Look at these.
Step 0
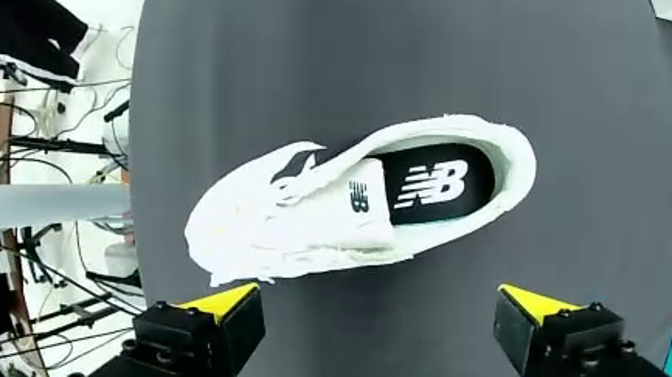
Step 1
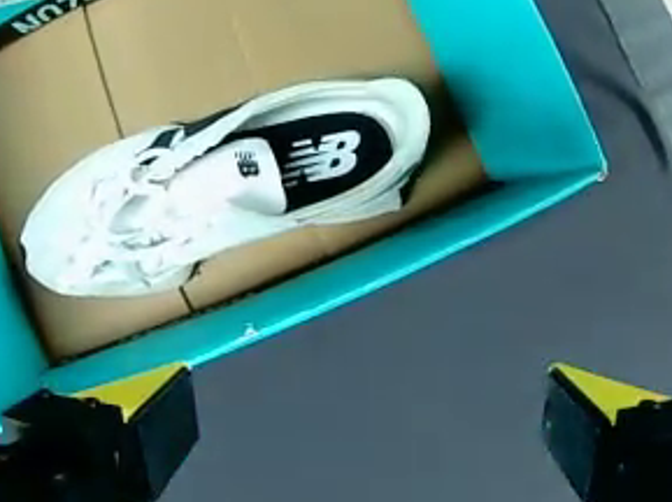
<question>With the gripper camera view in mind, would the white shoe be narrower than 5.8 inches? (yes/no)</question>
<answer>Yes</answer>
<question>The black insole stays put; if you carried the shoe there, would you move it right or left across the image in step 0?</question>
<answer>right</answer>
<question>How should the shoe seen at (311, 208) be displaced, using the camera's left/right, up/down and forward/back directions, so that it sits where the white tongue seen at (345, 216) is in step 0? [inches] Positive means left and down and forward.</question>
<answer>-0.9, +0.1, -0.4</answer>
